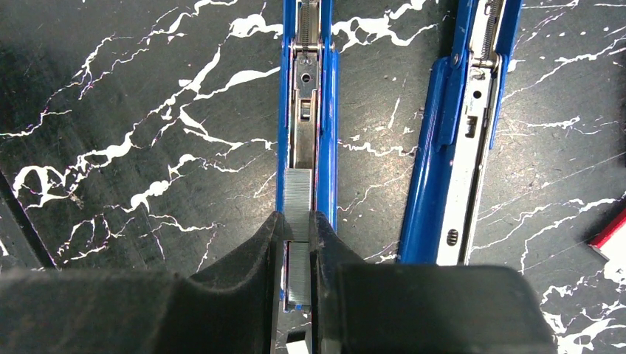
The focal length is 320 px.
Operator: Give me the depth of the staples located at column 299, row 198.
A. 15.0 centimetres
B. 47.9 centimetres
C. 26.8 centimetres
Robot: A
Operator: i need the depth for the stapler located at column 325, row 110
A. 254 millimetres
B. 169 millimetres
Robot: B
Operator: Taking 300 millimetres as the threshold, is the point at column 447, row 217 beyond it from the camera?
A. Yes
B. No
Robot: B
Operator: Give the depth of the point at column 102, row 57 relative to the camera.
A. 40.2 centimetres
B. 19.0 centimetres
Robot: B
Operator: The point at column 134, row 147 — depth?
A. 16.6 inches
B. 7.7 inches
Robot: B
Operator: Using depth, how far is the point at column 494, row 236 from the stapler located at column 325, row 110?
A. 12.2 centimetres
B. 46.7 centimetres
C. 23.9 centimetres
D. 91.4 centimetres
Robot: A
